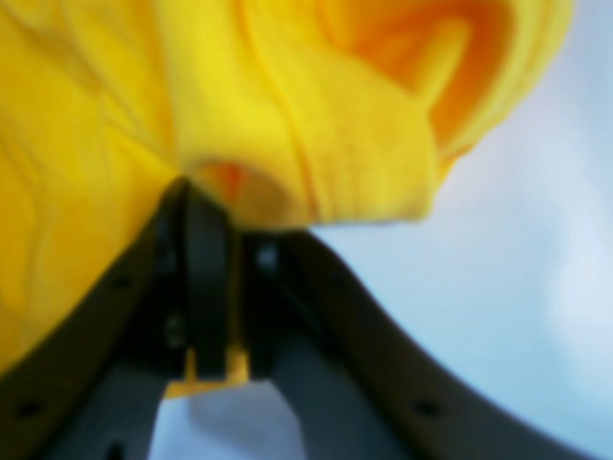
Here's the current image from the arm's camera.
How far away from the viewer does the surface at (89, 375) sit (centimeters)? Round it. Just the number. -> 6
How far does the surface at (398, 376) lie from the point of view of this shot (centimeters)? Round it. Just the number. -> 7
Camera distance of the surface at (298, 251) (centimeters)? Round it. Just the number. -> 9
